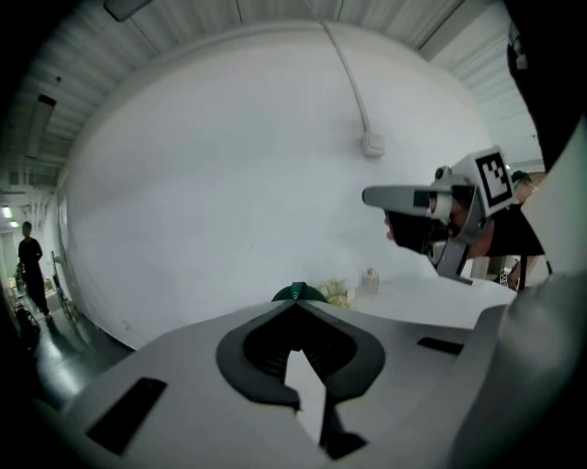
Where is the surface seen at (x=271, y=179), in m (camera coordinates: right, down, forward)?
(-0.080, -0.197, 0.486)

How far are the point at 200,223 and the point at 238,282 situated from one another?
28.6 cm

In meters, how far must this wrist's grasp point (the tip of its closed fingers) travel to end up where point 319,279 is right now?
0.45

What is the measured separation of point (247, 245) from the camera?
51.1 cm

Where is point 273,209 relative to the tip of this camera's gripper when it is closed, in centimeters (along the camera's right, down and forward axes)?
(-7.8, -14.2, 38.9)

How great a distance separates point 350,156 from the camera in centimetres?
48.2

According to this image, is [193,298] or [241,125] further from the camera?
[193,298]

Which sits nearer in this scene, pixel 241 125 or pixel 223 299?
pixel 241 125

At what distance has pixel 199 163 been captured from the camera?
1.530ft

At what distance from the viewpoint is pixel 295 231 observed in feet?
1.67

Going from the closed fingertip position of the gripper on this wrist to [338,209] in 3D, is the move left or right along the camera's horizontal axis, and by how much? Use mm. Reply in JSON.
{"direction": "right", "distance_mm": 167}

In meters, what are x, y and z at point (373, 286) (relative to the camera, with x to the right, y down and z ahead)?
(0.316, 0.208, 0.476)

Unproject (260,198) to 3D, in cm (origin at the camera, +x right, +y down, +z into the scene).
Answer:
(-11.7, -13.0, 49.3)

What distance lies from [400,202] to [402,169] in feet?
1.87

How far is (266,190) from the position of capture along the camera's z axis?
19.29 inches

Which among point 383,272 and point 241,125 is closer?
point 241,125

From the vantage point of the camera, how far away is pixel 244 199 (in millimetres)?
491

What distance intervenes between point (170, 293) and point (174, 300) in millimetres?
44

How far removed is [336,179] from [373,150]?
0.19m

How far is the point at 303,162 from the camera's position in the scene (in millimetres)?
481

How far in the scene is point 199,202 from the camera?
1.596 ft

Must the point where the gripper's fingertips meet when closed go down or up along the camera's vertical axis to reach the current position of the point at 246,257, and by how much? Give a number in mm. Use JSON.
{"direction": "down", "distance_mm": 42}

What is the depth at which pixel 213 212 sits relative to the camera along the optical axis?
493 mm

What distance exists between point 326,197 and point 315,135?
0.25 metres

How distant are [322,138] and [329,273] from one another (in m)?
0.54
